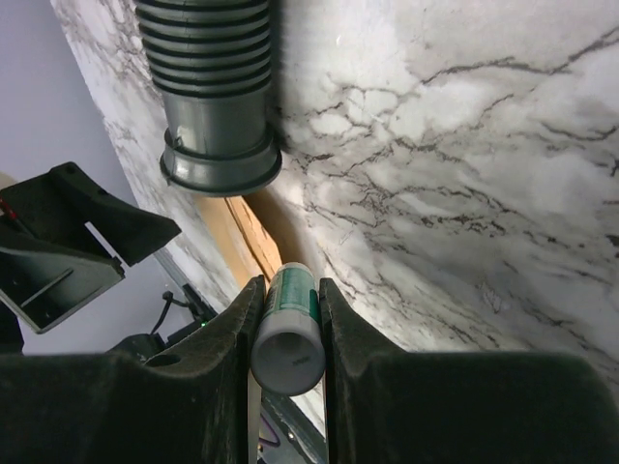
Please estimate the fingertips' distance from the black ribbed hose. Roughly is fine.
That's about 9 cm.
